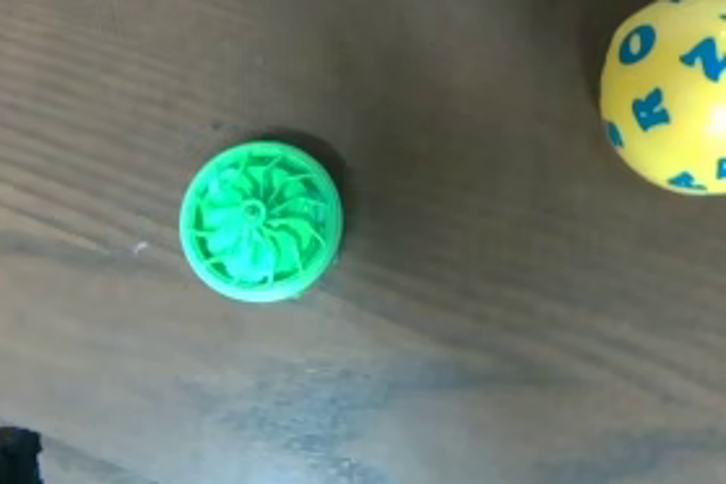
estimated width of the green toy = 5 cm
